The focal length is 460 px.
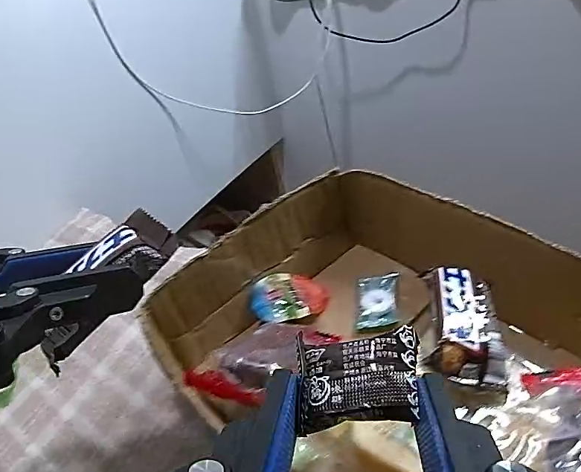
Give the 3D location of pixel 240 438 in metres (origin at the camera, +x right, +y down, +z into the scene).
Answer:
(-0.011, 0.042, 0.090)

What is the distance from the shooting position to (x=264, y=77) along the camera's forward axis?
0.732 meters

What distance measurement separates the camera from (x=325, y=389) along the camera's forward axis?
4.71 inches

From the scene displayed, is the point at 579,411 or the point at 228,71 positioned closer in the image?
the point at 579,411

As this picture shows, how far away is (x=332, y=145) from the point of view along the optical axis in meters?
0.760

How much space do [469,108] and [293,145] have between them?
1.079 feet

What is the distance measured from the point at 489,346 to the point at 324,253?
0.154 metres

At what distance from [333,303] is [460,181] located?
44.7 centimetres

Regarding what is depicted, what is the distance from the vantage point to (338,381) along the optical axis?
12.0cm

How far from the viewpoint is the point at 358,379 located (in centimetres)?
11.9

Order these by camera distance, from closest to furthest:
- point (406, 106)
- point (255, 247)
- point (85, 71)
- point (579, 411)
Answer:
point (579, 411), point (255, 247), point (85, 71), point (406, 106)

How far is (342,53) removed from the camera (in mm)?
643

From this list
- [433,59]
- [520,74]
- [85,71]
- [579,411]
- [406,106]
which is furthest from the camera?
[406,106]

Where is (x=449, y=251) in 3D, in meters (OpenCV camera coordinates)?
(0.096, 0.009, 0.266)

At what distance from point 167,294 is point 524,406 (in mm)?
192

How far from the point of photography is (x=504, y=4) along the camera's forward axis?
46.6 centimetres

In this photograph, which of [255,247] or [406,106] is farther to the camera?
[406,106]

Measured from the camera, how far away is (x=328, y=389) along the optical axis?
0.119 meters

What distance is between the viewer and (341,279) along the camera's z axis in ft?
1.009

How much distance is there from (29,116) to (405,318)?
426 mm

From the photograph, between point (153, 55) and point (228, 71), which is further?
point (228, 71)

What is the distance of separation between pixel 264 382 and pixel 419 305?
0.377ft

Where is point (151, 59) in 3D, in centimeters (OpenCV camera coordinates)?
(-18.3, -22.6, 54.2)
